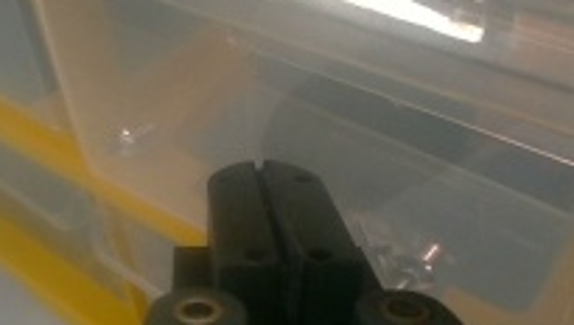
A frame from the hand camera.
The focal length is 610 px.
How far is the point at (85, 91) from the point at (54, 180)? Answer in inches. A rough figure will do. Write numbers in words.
two inches
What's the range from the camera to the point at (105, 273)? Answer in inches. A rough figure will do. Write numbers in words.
nine inches
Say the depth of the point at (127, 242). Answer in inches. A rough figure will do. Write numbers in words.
seven inches
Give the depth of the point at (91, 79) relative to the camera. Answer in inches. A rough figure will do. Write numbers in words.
five inches
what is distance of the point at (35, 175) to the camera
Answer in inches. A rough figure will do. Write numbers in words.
seven inches
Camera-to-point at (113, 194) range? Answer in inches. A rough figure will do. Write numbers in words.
six inches
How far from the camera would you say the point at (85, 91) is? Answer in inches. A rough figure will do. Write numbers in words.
five inches
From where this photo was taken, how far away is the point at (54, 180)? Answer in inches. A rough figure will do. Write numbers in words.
seven inches
